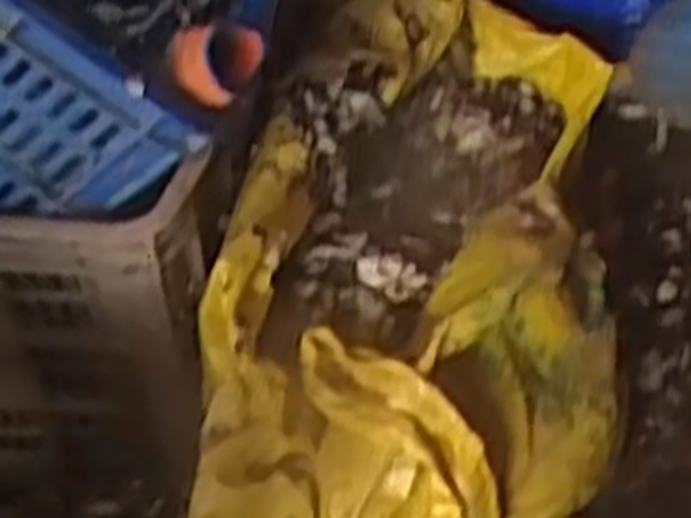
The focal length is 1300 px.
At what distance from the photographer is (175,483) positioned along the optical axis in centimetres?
101.5

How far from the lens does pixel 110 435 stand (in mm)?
991

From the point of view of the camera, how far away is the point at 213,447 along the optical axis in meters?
0.816

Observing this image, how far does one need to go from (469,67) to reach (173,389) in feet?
1.387

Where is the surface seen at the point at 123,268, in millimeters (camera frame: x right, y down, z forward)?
(-145, 6, 858)

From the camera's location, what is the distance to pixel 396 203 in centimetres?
103.0

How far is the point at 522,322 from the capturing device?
0.947 m

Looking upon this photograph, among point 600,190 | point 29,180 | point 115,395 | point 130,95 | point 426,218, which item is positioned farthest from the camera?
point 600,190

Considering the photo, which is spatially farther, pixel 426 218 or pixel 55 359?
pixel 426 218

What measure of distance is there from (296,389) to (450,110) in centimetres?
38.2

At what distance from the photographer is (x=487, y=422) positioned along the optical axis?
90.0 cm

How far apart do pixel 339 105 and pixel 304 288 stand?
161 mm

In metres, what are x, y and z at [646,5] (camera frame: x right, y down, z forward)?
(0.293, -0.246, 1.253)

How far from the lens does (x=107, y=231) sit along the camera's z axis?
833mm

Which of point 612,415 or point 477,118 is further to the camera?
point 477,118

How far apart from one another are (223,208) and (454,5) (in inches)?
10.81

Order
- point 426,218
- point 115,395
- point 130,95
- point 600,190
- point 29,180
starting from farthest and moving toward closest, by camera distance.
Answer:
point 600,190 > point 426,218 > point 115,395 > point 29,180 > point 130,95

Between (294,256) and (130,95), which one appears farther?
(294,256)

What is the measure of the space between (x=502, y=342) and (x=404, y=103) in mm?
280

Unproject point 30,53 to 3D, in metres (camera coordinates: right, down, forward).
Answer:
(-0.184, -0.120, 0.778)

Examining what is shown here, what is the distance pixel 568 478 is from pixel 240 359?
275 mm

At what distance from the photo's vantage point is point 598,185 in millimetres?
1217

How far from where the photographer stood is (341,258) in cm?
93.0
